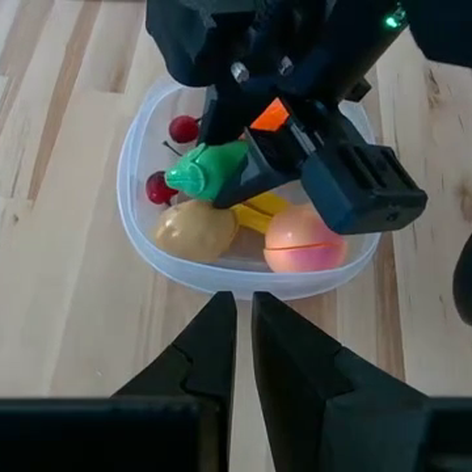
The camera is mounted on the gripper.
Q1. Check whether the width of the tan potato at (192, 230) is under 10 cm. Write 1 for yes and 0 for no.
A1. 1

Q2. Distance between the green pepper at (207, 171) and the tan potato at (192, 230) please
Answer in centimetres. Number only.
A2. 3.9

